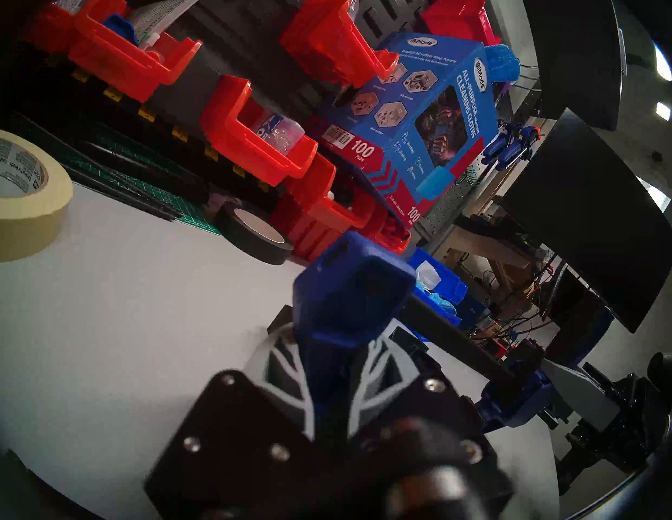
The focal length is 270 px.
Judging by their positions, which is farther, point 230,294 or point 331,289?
point 230,294

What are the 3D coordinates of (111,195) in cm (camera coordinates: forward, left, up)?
(19.9, 19.4, 5.6)

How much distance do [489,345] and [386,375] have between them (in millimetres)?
1088

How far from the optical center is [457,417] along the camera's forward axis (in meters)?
0.065

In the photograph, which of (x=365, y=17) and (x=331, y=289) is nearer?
(x=331, y=289)

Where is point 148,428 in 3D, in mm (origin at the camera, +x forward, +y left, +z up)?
(84, 71, -64)

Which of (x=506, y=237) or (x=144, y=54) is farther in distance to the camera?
(x=506, y=237)

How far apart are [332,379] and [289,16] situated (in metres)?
0.474

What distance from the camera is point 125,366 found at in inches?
3.87

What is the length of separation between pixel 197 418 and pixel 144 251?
6.32 inches

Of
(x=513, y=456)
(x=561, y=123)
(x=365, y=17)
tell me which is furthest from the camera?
(x=561, y=123)

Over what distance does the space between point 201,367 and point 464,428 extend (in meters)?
0.123

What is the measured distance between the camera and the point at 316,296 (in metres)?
0.086

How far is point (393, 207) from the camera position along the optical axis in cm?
39.0

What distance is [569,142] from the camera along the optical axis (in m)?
0.599

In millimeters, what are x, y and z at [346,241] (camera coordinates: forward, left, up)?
(88, -4, 6)

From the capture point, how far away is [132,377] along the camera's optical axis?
97mm

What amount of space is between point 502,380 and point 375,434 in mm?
210

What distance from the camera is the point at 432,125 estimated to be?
327 mm

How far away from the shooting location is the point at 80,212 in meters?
0.153

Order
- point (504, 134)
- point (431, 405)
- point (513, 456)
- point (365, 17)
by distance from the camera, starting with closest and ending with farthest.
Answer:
point (431, 405), point (513, 456), point (365, 17), point (504, 134)

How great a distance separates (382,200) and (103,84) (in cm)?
46.9

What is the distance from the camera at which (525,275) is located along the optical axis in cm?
125.1
